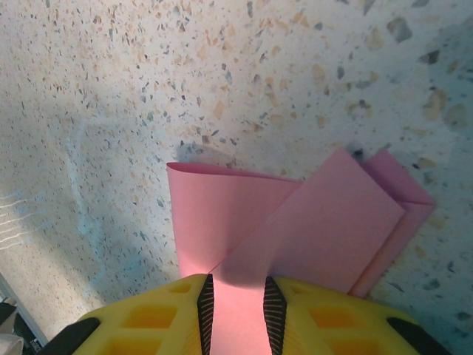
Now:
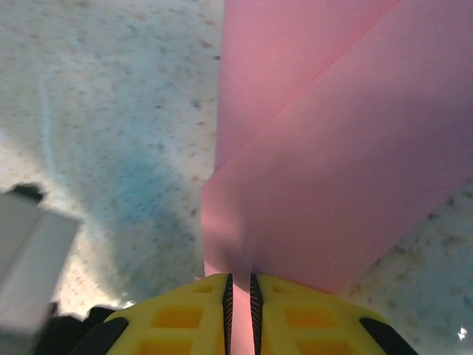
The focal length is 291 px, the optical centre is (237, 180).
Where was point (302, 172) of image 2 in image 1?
[241, 268]
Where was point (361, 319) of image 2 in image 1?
on the gripper
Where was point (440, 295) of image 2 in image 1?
out of view
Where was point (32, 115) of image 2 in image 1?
[49, 200]
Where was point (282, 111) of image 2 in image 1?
[218, 217]
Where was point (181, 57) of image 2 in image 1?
[143, 167]
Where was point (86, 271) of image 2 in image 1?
hidden
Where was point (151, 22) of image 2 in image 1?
[119, 138]
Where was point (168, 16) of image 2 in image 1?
[130, 135]
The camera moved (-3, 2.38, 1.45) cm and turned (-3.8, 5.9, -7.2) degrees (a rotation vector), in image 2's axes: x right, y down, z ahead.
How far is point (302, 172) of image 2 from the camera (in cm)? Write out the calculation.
Same point in image 1: (241, 268)
Lens distortion: small
Corrected for the turn = (241, 268) rotated by (3.8, -5.9, 7.2) degrees = (201, 246)
Parallax in x = 201 - 302 = -101 px
Pixels from centre = 201 - 237 = -36 px
Depth = (focal length * move right - pixels from centre * move ahead) / parallax = (291 * (-3) - (-36) * 1.45) / (-101) = (-873 - (-52.2)) / (-101) = -820.8 / (-101) = 8.1 cm
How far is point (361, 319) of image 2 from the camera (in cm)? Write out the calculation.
Same point in image 1: it moves with the camera, so can't triangulate
Depth: about 6.1 cm
